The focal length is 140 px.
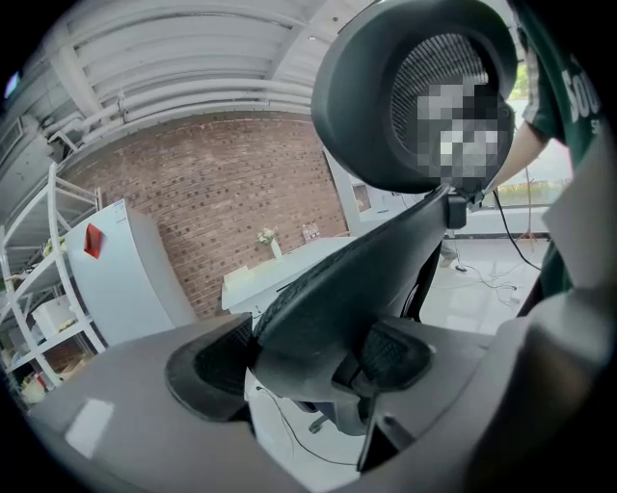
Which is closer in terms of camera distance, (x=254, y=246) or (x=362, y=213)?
(x=254, y=246)

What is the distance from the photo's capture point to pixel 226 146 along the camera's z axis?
50.21 inches

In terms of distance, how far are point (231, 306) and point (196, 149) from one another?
1.527 meters

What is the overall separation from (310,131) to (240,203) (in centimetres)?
155.4

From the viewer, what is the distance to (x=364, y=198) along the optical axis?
7.926 feet

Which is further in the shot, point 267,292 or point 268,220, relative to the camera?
point 268,220

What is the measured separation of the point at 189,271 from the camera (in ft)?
3.685

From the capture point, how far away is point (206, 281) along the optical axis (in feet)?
3.964

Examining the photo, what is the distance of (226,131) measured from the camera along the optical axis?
125.8 cm

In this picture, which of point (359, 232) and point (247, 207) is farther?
point (359, 232)

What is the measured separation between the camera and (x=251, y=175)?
1437 mm

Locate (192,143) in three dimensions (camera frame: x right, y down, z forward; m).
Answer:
(-1.160, -1.016, 1.083)

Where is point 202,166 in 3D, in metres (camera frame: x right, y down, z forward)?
(-1.024, -0.768, 1.167)

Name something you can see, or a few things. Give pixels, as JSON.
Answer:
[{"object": "backrest", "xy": [366, 271]}]

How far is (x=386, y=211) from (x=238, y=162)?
2.118m

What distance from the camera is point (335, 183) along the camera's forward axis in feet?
6.758

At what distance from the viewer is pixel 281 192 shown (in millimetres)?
1635

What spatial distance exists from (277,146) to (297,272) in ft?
5.056
